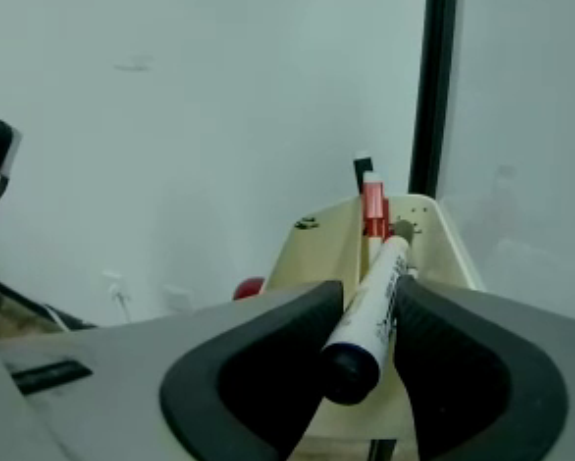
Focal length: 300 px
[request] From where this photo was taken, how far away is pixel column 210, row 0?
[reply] Approximately 50.2 centimeters.
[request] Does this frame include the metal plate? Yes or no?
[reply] No.
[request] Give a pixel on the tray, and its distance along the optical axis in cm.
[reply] column 316, row 250, 19.8 centimeters
